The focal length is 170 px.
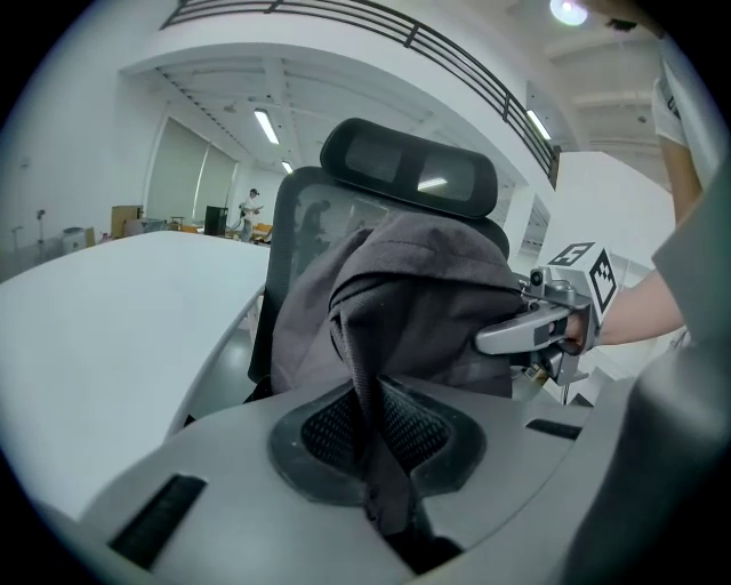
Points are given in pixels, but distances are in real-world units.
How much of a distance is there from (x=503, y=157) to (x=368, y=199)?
231.5cm

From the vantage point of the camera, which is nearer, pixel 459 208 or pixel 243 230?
pixel 459 208

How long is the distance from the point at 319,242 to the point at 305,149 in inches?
177.85

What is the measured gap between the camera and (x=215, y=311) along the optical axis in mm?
199

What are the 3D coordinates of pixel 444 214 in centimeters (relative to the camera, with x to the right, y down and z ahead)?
(17.0, -16.7, 33.5)

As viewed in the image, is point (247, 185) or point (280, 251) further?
point (247, 185)

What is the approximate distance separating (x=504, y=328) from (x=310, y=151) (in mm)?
4854

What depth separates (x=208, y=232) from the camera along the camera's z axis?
3.103 m

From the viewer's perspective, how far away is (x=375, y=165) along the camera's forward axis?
0.315 metres

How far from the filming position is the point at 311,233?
34.2 cm

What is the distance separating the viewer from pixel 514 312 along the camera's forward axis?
5.48 inches

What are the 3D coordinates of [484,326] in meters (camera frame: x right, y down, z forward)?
(0.112, 0.033, 0.142)

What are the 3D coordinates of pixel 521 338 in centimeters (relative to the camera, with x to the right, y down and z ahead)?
(13.1, 4.0, 11.4)

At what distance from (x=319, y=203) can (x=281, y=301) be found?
22.0 cm

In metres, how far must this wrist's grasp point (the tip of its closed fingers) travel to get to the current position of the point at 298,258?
0.300

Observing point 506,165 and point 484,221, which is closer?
point 484,221

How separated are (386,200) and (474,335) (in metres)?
0.319

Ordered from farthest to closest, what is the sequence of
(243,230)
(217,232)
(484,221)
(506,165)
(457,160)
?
(243,230) > (217,232) > (506,165) > (484,221) > (457,160)

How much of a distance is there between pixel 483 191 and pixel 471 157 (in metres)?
0.084

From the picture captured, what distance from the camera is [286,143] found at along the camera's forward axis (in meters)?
2.972

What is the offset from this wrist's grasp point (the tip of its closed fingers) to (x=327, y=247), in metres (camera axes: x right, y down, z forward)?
(-0.089, -0.146, 0.239)

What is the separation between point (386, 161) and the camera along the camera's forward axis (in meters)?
0.313

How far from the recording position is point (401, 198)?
341 mm

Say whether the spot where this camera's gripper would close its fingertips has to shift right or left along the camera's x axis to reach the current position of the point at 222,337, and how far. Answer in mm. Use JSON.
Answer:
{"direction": "left", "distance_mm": 177}

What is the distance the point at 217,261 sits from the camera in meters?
0.367

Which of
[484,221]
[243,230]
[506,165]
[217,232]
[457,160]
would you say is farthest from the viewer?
[243,230]
